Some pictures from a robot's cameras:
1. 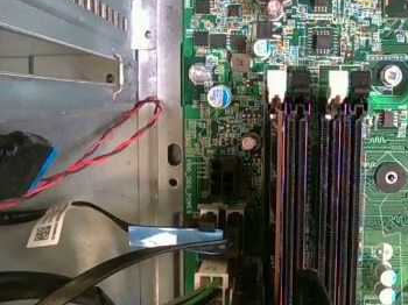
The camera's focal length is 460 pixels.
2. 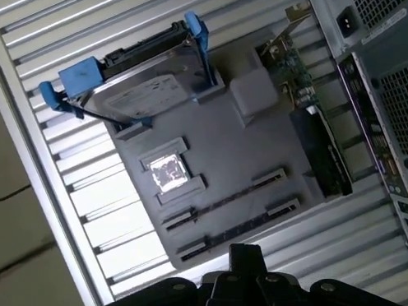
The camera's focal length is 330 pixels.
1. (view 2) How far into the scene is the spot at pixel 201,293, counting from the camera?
roughly 112 mm
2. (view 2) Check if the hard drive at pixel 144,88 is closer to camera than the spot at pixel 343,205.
yes
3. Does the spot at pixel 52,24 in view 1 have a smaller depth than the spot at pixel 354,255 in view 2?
yes
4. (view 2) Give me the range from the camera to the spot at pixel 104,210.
roughly 384 mm
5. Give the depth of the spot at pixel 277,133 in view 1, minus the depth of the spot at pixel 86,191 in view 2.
-218 mm
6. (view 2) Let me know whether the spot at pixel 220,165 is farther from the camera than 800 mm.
no
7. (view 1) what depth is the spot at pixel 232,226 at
roughly 167 mm
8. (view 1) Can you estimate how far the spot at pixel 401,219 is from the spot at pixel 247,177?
roughly 63 mm
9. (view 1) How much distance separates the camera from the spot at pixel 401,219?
roughly 175 mm
